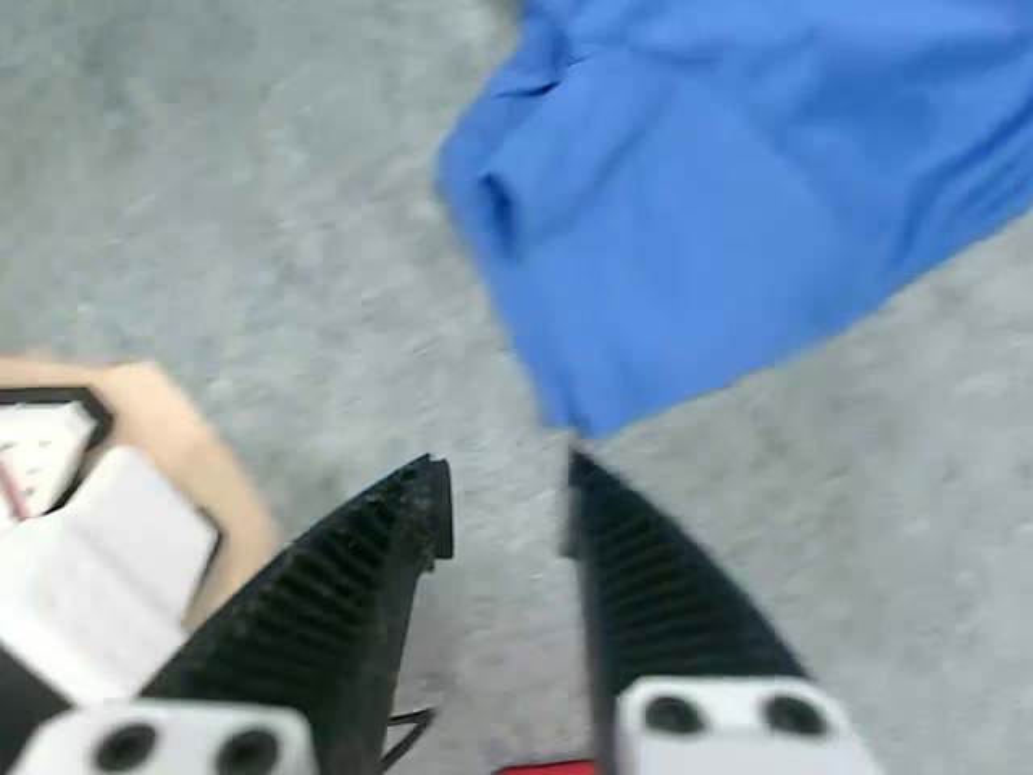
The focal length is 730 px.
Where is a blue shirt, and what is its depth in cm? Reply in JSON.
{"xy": [727, 210], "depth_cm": 23.2}
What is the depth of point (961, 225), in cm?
24.0
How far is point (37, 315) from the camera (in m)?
0.22
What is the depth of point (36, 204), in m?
0.21
